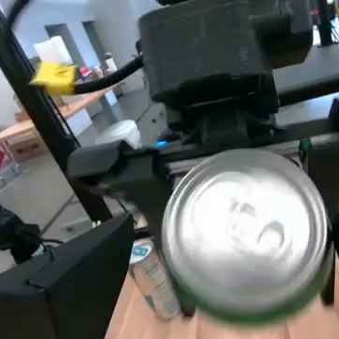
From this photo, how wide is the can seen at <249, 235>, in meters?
0.054 meters

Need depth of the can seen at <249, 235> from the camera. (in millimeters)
97 millimeters

